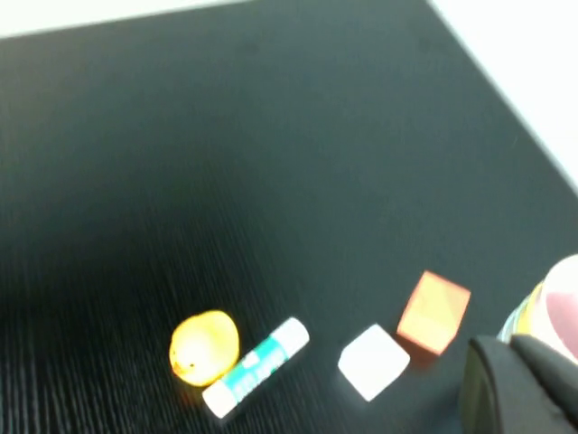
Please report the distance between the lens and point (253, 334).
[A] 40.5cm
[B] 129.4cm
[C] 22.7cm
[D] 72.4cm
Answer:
A
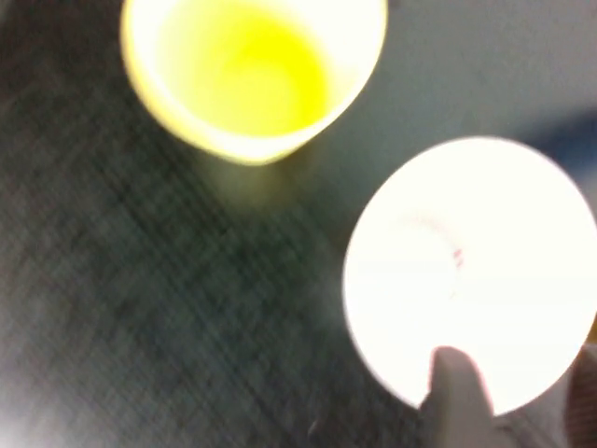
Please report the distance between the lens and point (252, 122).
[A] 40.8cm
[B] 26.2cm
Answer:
B
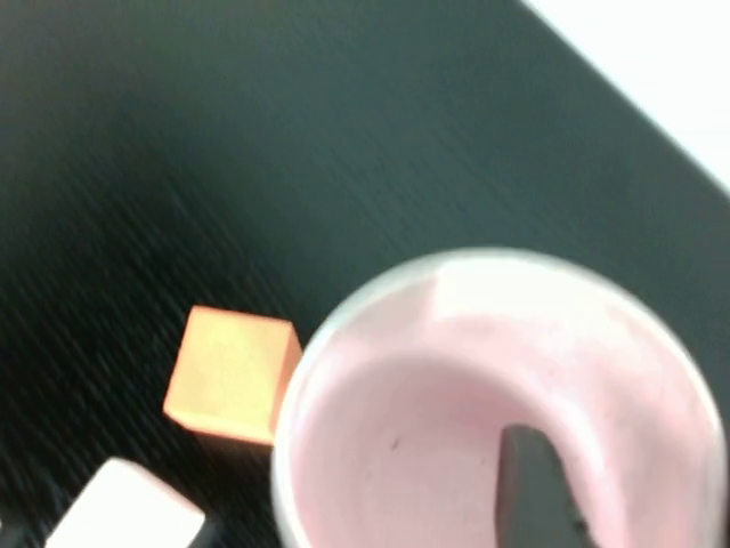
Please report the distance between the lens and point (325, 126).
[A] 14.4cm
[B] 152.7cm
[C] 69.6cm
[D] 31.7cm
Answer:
D
